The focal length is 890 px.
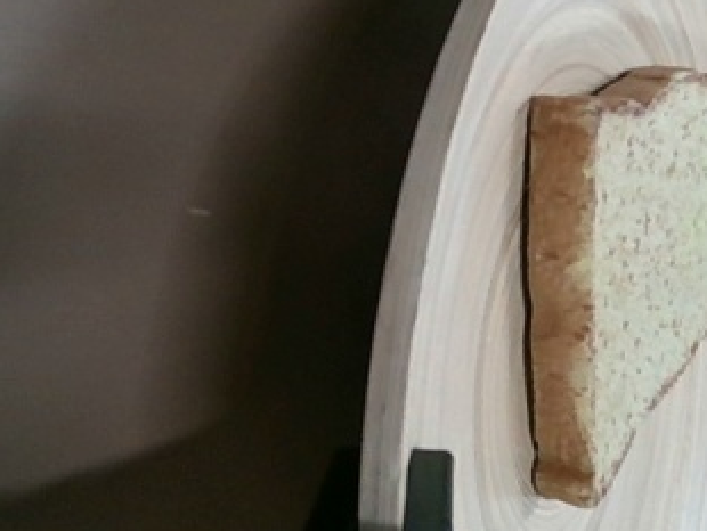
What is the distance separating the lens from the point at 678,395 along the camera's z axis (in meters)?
0.334

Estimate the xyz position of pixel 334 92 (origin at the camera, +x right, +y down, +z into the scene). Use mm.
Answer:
(-5, -44, 223)

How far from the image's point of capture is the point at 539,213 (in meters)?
0.228

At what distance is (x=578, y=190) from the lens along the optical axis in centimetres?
22.3

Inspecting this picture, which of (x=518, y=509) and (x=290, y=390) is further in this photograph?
(x=518, y=509)

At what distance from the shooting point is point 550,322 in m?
0.234

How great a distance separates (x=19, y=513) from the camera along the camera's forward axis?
164mm

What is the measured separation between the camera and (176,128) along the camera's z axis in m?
0.185

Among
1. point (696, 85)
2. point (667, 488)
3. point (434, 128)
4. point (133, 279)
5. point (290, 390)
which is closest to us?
point (434, 128)

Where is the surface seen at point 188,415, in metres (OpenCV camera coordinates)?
(-0.034, 0.031, 0.191)

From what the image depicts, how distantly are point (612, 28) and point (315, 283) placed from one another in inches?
4.75

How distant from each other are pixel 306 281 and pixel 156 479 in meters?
0.058

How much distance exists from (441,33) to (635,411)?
0.127m

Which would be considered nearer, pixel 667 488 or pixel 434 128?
pixel 434 128

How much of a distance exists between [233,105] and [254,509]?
0.091 metres

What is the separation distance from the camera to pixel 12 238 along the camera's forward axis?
16.0 centimetres

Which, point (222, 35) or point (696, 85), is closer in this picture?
point (222, 35)

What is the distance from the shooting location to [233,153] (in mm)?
198

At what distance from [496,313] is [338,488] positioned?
0.294 feet

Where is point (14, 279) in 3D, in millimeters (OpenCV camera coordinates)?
(-58, 2, 160)

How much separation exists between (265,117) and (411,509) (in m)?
0.102

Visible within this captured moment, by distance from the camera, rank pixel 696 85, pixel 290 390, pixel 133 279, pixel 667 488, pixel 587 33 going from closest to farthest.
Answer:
pixel 133 279
pixel 290 390
pixel 587 33
pixel 696 85
pixel 667 488

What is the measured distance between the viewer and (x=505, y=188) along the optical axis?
0.221 metres
